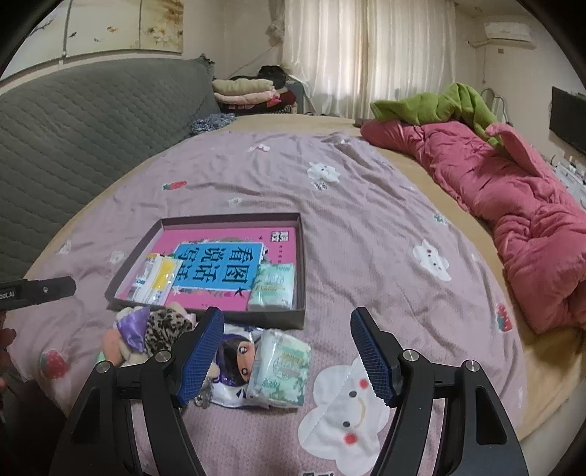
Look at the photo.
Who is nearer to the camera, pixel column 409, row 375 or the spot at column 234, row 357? Pixel column 409, row 375
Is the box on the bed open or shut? The box on the bed is open.
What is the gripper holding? Nothing
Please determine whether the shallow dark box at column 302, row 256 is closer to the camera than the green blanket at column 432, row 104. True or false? True
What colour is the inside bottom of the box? The inside bottom of the box is purple.
